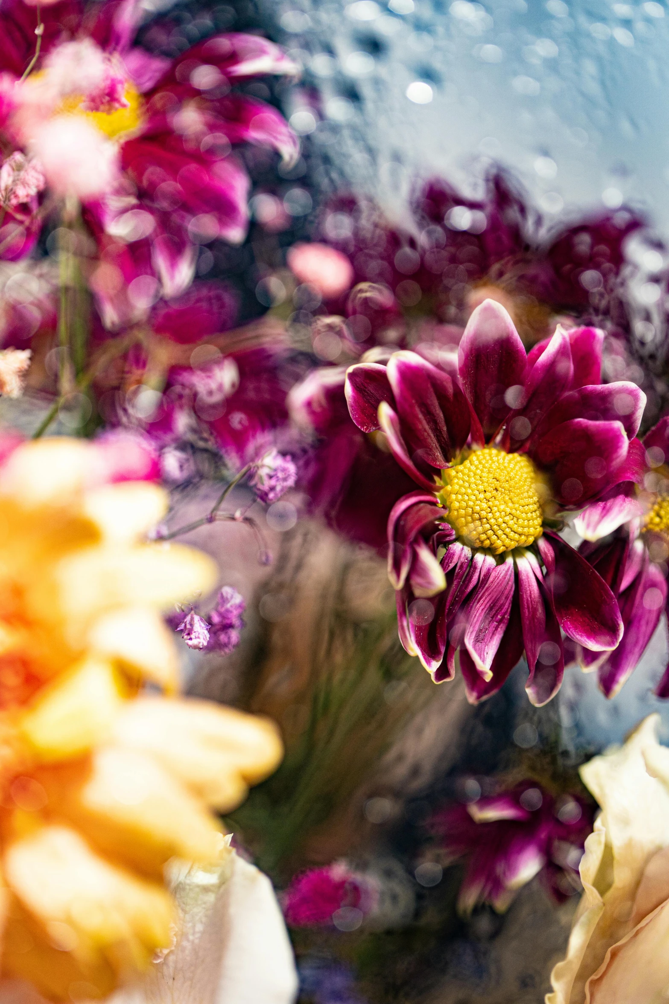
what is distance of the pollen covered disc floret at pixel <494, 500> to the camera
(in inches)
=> 6.4 inches or so.
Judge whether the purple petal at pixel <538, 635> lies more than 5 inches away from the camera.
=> Yes
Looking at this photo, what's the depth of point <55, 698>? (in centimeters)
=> Estimated at 12.2 centimeters.
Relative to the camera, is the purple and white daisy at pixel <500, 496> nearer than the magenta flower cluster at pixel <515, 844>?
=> Yes
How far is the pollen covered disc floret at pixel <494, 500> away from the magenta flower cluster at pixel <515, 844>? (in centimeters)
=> Straight line: 7.0 centimeters.
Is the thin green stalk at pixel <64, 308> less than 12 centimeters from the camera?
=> No
